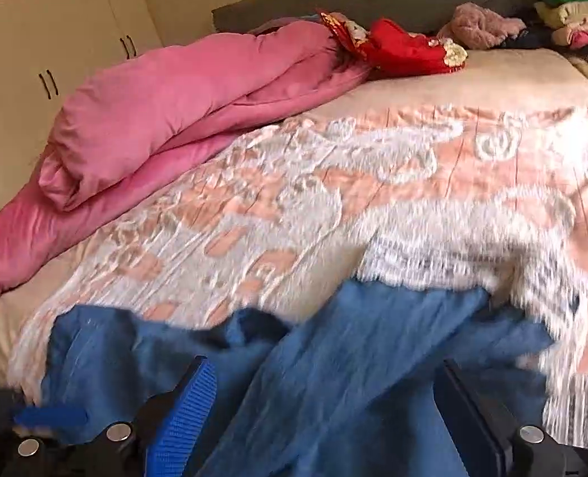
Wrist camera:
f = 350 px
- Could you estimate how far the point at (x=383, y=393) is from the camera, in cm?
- 18.3 cm or so.
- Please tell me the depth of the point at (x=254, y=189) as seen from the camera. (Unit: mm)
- It's 482 mm away.
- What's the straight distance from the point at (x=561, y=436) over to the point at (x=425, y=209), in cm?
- Estimated: 25.7 cm.
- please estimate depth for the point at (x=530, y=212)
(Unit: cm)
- Somewhere near 28.4 cm.
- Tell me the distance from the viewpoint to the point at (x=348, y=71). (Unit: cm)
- The depth is 96.9 cm.
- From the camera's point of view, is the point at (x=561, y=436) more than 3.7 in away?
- yep
